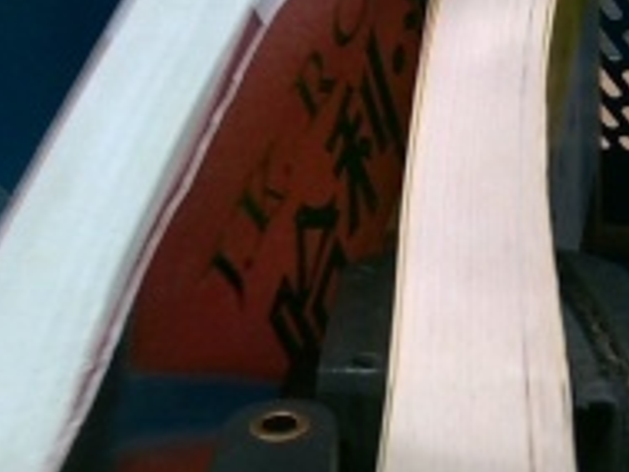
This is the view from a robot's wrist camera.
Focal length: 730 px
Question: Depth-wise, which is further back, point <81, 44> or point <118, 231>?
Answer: Point <81, 44>

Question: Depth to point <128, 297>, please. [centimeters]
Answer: About 7.3 centimetres

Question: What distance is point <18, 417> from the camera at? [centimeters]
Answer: About 6.9 centimetres

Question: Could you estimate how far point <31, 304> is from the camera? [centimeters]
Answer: About 7.4 centimetres

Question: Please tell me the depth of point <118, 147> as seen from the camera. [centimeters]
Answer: About 8.2 centimetres

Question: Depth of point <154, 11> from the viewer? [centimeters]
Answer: About 9.3 centimetres

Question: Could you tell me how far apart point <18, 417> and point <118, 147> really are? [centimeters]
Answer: About 3.0 centimetres

